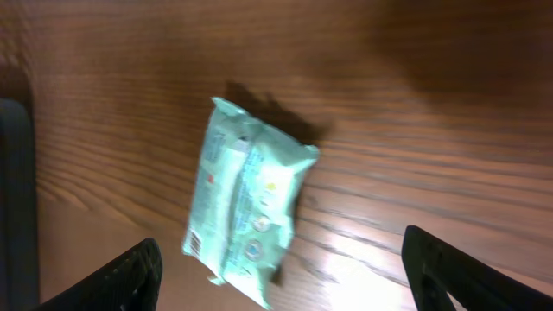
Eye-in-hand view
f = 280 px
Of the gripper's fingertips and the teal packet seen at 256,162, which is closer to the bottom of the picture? The gripper's fingertips.
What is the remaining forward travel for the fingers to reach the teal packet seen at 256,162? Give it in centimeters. 7.3 cm.
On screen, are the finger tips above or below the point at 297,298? Above.
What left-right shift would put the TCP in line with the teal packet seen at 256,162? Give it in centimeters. Left 1.1 cm.
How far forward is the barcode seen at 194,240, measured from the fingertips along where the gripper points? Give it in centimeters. 7.9 cm.
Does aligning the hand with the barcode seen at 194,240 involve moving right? No.
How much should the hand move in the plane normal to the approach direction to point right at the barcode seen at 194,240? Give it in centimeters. Left 5.5 cm, down 6.3 cm.
